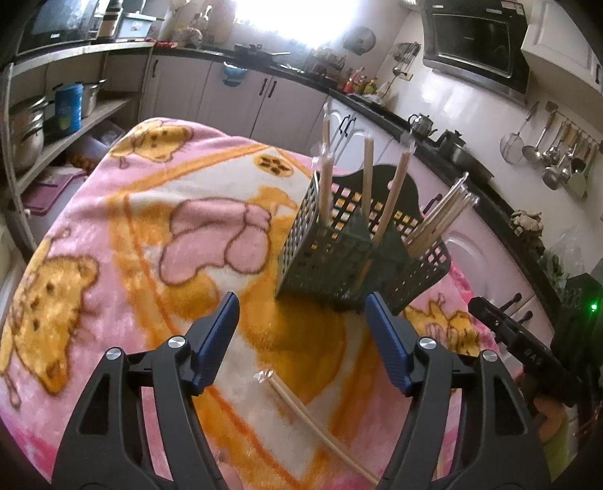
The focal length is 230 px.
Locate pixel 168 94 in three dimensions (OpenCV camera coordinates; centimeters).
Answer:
(-87.0, -95.4, 111.6)

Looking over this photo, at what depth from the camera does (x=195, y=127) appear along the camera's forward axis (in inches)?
17.57

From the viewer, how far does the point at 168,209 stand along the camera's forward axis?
0.882 feet

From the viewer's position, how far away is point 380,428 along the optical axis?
171 millimetres

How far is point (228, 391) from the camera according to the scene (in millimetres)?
159

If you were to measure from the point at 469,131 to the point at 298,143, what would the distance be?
1.20 m

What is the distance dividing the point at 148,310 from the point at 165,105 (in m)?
1.57

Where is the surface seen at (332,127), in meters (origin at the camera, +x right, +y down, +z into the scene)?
(0.197, -0.696, 1.314)

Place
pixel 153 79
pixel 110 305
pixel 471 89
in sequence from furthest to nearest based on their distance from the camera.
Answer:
pixel 153 79, pixel 471 89, pixel 110 305

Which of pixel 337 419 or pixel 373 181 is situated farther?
pixel 373 181

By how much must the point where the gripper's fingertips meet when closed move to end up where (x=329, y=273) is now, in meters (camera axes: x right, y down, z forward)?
(0.029, -0.001, 0.102)

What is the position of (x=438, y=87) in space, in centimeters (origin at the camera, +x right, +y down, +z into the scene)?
(95.6, -106.1, 114.1)

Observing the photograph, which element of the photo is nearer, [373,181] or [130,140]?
[373,181]

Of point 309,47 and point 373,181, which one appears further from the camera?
point 309,47

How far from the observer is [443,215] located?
0.25m

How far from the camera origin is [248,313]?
0.733ft

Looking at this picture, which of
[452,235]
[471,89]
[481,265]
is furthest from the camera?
[471,89]

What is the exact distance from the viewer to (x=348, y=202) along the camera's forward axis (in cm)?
25.5

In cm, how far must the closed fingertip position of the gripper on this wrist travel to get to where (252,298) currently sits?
12.2

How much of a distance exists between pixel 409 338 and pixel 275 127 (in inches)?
65.56

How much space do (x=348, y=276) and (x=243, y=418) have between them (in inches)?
6.76

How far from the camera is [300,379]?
192 mm

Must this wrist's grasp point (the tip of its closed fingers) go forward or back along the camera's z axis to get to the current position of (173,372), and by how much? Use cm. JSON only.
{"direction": "back", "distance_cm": 7.3}

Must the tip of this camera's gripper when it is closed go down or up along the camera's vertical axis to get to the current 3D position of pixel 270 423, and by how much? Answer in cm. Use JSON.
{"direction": "down", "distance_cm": 12.0}

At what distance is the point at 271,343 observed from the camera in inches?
8.22

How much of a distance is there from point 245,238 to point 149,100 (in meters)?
1.53

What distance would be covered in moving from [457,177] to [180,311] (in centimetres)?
72.3
